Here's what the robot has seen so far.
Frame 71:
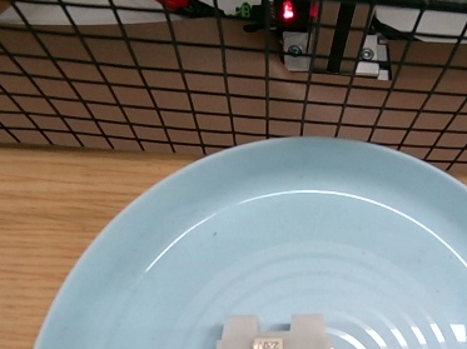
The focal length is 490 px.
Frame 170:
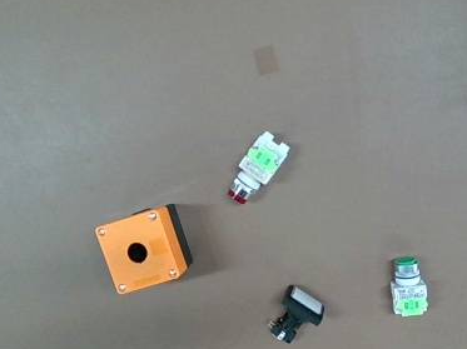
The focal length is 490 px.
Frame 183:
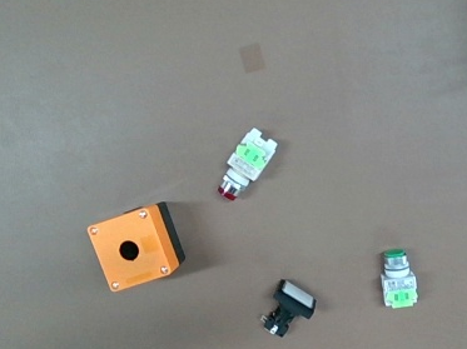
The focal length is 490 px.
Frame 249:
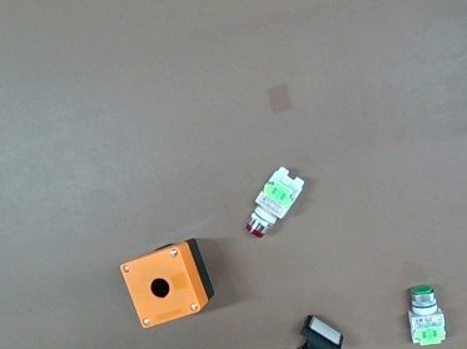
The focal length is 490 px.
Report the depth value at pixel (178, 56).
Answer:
59.3cm
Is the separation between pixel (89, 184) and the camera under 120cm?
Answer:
yes
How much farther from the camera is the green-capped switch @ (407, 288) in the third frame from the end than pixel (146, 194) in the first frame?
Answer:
34.1cm
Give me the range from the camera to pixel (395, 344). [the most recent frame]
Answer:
54.8cm
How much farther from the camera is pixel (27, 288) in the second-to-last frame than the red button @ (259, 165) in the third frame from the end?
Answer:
9.0cm
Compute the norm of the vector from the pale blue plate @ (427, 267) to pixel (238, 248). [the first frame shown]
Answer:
7.4cm
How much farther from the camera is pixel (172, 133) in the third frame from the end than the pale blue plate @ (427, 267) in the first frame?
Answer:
39.8cm
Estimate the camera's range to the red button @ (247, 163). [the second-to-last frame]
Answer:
54.5cm
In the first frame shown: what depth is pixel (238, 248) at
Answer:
18.7cm
